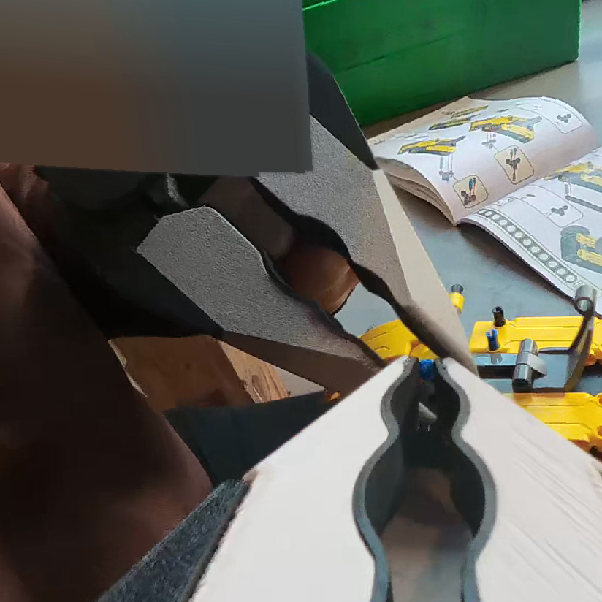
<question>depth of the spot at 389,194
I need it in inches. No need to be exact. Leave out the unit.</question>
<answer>7</answer>
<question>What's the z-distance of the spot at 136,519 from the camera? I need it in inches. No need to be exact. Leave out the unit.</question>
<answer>11</answer>
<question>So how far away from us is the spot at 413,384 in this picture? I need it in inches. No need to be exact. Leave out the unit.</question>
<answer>5</answer>
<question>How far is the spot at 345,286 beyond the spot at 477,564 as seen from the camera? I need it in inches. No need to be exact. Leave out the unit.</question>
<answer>7</answer>
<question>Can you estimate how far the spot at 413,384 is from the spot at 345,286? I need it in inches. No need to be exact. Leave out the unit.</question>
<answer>5</answer>
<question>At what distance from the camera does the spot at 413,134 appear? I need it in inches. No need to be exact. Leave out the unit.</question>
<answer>21</answer>
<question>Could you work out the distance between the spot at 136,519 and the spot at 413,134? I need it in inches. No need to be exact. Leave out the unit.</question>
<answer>15</answer>
